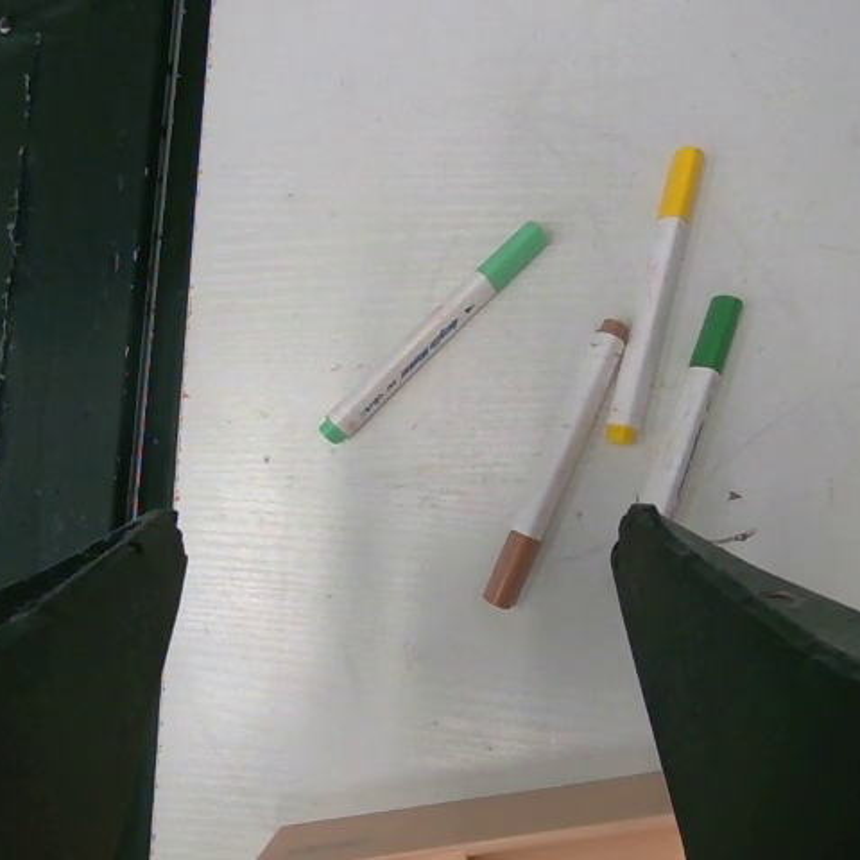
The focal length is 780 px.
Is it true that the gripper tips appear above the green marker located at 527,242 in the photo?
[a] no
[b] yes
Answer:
a
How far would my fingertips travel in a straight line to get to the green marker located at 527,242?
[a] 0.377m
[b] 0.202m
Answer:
b
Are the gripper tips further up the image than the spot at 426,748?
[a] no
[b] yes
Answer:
b
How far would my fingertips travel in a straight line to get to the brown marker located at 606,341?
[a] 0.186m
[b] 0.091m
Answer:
a
